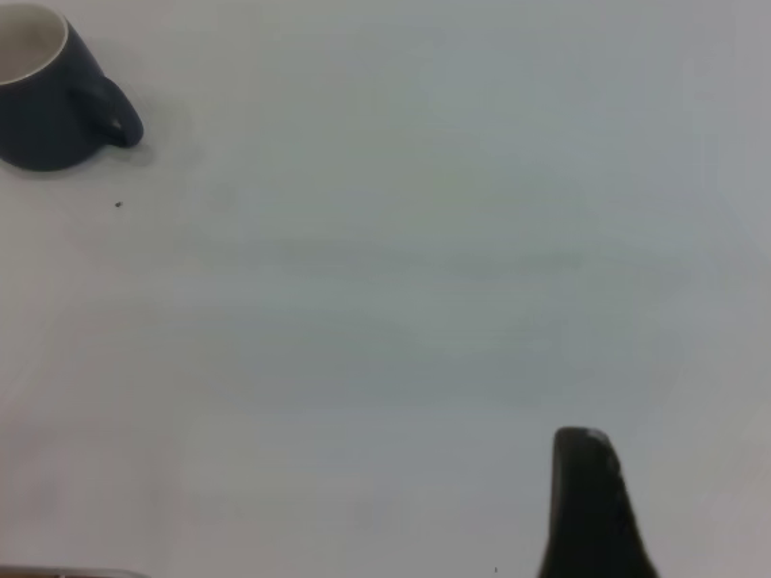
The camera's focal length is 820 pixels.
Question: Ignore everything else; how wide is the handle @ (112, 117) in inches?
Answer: About 1.2 inches

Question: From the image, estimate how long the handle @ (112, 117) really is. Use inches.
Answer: About 2.1 inches

